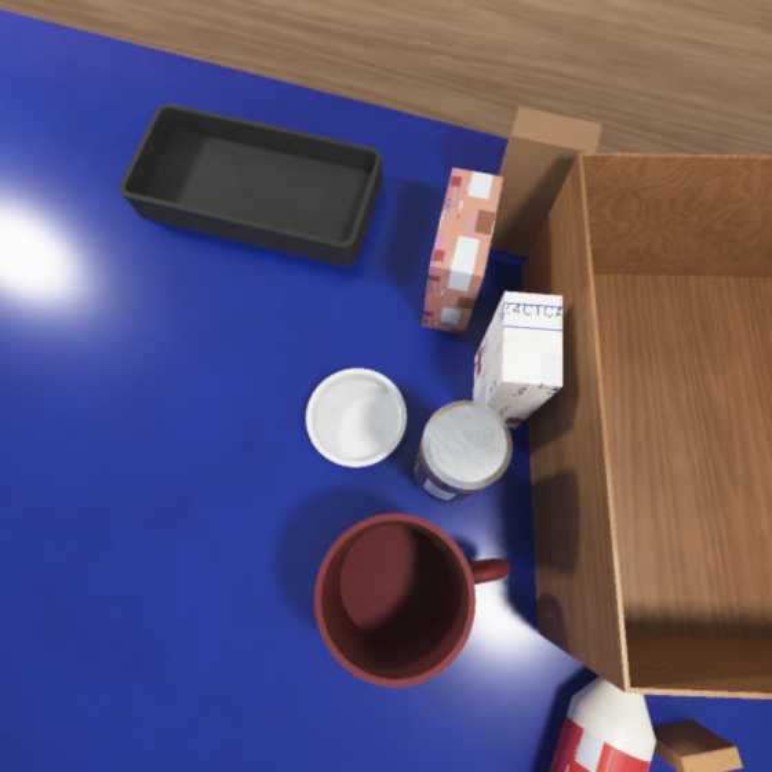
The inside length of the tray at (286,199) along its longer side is 21.5 cm.
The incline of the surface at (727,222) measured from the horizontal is 90°.
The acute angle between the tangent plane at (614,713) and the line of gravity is 51°.
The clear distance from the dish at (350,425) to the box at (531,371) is 5.6 cm.
